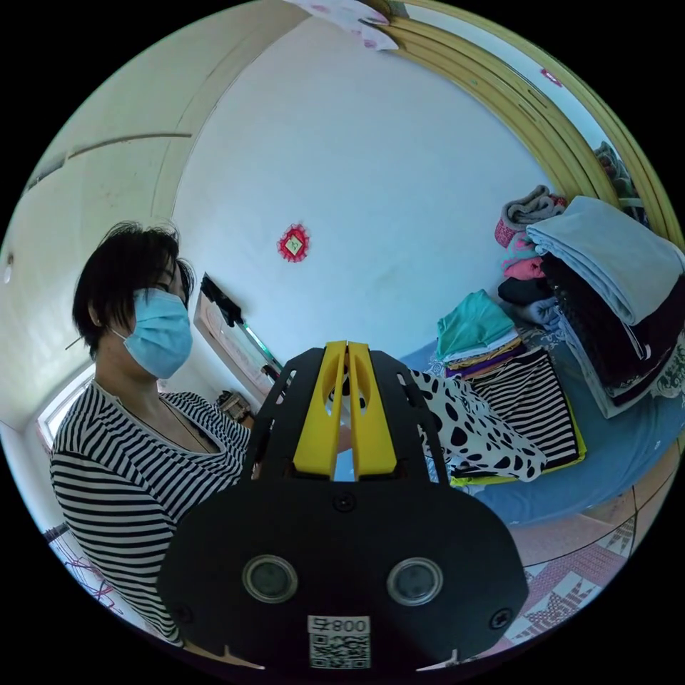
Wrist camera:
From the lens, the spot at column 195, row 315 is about 2.52 metres away.
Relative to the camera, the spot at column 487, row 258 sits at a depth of 0.97 metres.
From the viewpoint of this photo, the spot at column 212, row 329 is 2.62 metres away.
